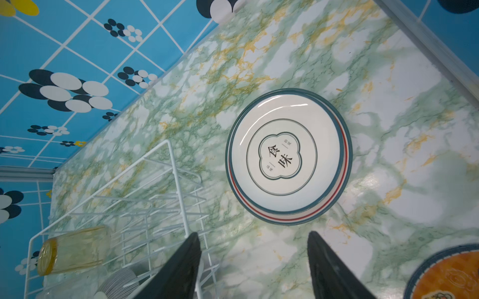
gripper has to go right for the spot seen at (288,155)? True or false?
True.
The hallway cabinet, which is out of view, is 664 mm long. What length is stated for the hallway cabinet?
664 mm
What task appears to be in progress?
The gripper appears to be handling dishes near a wire rack, possibly to pick up a plate.
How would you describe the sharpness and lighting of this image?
The image is slightly soft and rather dimly but adequately lit.
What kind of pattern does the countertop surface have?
A marble-like veined pattern
